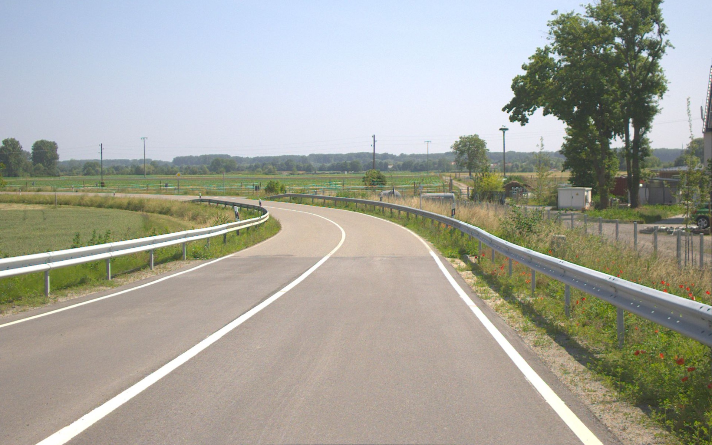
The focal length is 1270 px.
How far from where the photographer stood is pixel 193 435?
8239 millimetres

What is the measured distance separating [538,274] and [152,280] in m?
7.78

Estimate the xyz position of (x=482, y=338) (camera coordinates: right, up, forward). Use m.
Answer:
(1.49, -1.38, 14.70)

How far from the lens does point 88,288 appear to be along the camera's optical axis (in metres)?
23.5

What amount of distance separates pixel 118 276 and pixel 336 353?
13649mm

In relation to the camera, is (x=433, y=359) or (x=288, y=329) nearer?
(x=433, y=359)

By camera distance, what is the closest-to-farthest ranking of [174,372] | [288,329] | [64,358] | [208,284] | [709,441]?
[709,441]
[174,372]
[64,358]
[288,329]
[208,284]

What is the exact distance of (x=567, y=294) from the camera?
1980 centimetres

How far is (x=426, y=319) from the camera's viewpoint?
17.1 metres

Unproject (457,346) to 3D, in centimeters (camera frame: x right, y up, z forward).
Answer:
(113, -139, 1385)

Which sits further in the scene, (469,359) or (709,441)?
(469,359)

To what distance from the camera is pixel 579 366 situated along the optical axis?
12.5 metres

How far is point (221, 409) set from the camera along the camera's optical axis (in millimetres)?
9408

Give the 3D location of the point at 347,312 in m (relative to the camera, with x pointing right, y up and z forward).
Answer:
(-0.09, -1.31, 17.82)

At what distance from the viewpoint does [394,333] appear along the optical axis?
1506 cm

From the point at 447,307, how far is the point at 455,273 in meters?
8.07

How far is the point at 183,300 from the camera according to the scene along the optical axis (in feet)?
65.7

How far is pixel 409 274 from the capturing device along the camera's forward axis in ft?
87.3

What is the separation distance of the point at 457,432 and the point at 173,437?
191 cm

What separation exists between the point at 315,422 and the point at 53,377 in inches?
128

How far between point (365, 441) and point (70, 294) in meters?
14.9

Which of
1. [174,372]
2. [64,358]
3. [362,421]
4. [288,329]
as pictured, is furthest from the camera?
[288,329]

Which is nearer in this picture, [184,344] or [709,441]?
[709,441]
